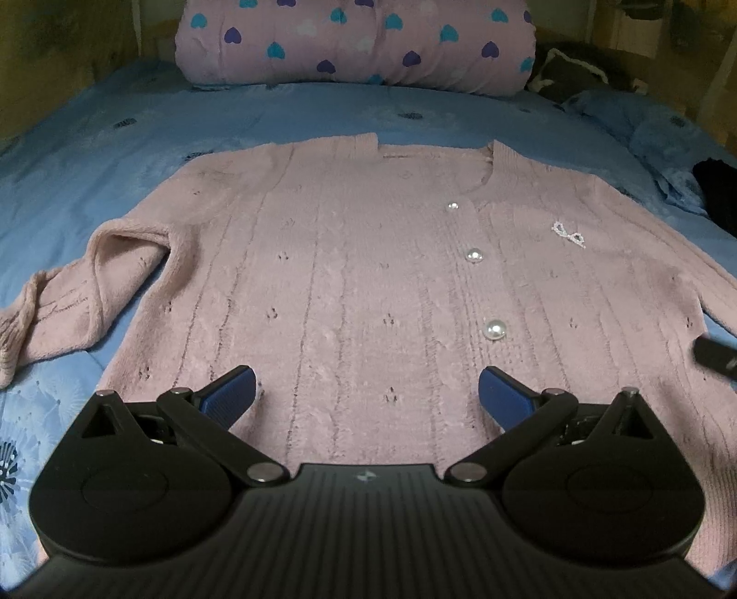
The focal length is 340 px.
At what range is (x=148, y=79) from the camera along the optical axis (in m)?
0.892

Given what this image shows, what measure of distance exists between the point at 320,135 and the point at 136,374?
15.55 inches

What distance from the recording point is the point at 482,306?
0.216 meters

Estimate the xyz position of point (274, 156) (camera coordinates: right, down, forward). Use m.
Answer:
(-0.104, -0.149, 0.351)

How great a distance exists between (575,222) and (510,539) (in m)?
0.339

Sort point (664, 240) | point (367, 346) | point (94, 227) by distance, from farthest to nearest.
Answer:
point (664, 240) → point (94, 227) → point (367, 346)

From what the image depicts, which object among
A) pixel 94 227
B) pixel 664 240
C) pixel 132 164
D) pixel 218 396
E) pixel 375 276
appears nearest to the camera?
pixel 218 396

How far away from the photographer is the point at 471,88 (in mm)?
705

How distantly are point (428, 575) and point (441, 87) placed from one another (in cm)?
87.1

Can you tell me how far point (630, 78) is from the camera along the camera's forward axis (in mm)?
788

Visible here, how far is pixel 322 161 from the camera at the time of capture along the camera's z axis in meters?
0.355

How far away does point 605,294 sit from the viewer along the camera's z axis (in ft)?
0.760

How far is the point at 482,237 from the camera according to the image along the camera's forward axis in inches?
10.51

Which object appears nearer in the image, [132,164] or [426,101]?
[132,164]

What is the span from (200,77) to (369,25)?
1.376 feet

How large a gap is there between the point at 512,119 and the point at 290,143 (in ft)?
1.632

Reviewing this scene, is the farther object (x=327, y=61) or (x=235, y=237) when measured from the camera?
(x=327, y=61)

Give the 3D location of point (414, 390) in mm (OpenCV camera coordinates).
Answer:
(23, 51, 173)

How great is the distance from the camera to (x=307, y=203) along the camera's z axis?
29.2 centimetres

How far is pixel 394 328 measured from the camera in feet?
0.661

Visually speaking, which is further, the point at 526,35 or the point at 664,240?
the point at 526,35

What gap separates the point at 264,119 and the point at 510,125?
17.81 inches

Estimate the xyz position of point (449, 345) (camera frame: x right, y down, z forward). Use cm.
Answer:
(4.6, 3.1, 19.4)
